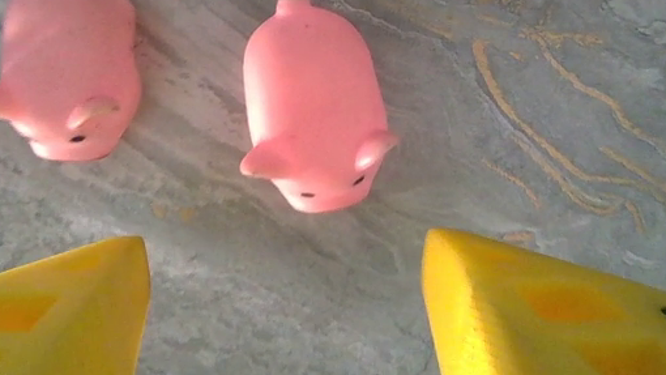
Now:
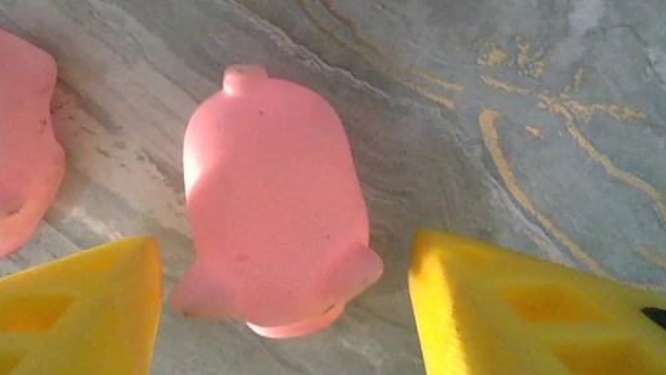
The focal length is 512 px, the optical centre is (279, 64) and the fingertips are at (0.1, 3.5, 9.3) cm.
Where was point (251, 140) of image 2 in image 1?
[299, 46]
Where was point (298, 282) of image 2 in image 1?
[334, 157]
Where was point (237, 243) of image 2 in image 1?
[288, 125]
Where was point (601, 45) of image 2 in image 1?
out of view
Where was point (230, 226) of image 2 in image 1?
[283, 113]
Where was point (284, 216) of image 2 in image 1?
[325, 104]
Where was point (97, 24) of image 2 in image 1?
out of view
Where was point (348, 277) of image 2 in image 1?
[373, 152]
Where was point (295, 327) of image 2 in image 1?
[331, 199]
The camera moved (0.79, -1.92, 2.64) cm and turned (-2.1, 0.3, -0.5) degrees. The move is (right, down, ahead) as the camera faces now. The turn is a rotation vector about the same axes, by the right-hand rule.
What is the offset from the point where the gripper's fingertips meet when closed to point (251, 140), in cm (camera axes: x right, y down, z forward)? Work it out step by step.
Match in image 1: (299, 46)
Lens distortion: small
Without the rotation = (299, 46) rotated by (2.1, -0.3, 0.5) degrees = (297, 27)
Disparity in y = 27 − 140 = -113 px
Pixels from centre = 27 − 64 = -37 px
Depth = (focal length × move down − pixels from centre × move ahead) / disparity = (512 × (-1.92) − (-37) × 2.64) / (-113) = (-983.04 − (-97.68)) / (-113) = -885.36 / (-113) = 7.8 cm
Right of the camera = (x − centre x) × depth / focal length = (251 − 279) × 7.8 / 512 = -0.4 cm
Down from the camera = (y − centre y) × depth / focal length = (140 − 64) × 7.8 / 512 = 1.2 cm
From the fingertips = (right, down, depth) − fingertips = (-0.4, 1.2, 7.8) − (0.1, 3.5, 9.3) = (-0.5, -2.3, -1.5) cm
Between the fingers? no
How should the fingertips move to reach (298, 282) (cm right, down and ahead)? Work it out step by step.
Match in image 1: (334, 157)
Lens distortion: small
Without the rotation = (334, 157) rotated by (2.1, -0.3, 0.5) degrees = (330, 138)
Disparity in y = 138 − 282 = -144 px
Pixels from centre = 138 − 64 = 74 px
Depth = (focal length × move down − pixels from centre × move ahead) / disparity = (512 × (-1.92) − 74 × 2.64) / (-144) = (-983.04 − 195.36) / (-144) = -1178.4 / (-144) = 8.2 cm
Right of the camera = (x − centre x) × depth / focal length = (298 − 279) × 8.2 / 512 = 0.3 cm
Down from the camera = (y − centre y) × depth / focal length = (282 − 64) × 8.2 / 512 = 3.5 cm
From the fingertips = (right, down, depth) − fingertips = (0.3, 3.5, 8.2) − (0.1, 3.5, 9.3) = (0.2, 0.0, -1.1) cm
Between the fingers? yes
